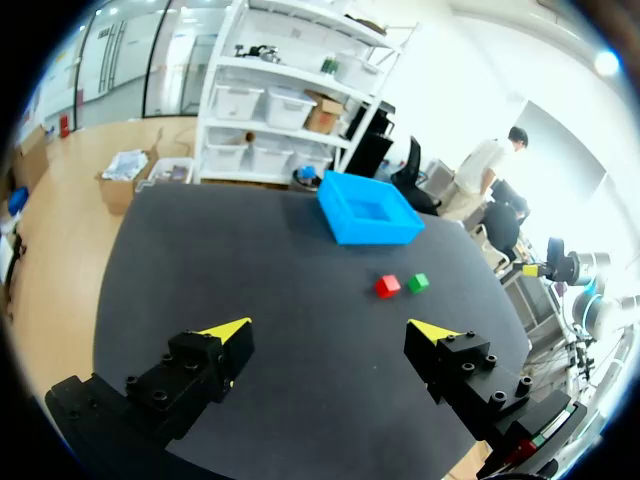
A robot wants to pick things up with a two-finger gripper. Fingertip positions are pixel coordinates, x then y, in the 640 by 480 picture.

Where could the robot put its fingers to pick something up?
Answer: [[378, 275], [390, 304]]

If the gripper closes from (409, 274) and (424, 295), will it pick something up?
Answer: Yes

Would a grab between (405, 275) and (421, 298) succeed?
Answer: Yes

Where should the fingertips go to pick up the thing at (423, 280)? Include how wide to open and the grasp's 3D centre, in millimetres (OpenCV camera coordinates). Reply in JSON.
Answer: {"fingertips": [[409, 275], [421, 297]], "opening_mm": 58, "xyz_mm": [187, 90, 427]}

